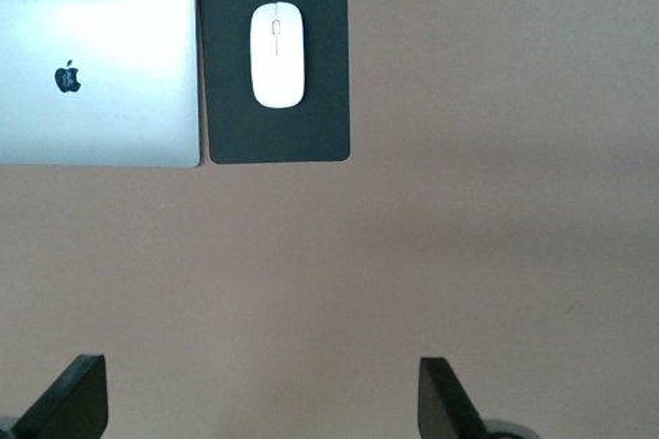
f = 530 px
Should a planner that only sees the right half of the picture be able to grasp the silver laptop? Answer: no
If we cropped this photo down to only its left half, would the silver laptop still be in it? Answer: yes
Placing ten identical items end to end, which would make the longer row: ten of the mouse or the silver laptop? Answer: the silver laptop
